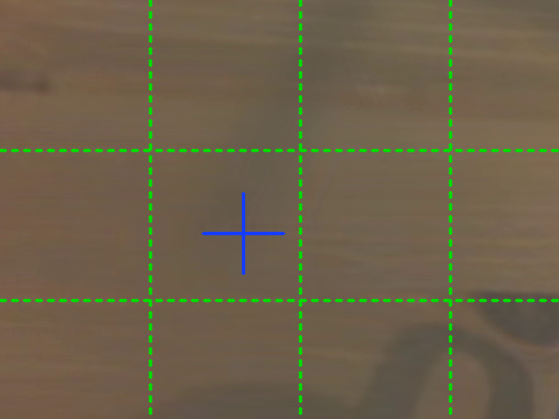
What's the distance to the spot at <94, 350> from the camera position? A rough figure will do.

27 centimetres

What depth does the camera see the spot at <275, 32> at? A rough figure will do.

29 centimetres

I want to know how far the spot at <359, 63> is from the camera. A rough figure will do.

29 centimetres

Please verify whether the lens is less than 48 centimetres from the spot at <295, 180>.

Yep

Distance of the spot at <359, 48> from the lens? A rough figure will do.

29 centimetres

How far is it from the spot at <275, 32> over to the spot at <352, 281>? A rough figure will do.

7 centimetres

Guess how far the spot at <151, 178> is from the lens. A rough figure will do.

28 centimetres

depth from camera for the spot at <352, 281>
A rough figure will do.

27 centimetres

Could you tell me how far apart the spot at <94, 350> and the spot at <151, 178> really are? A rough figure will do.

4 centimetres

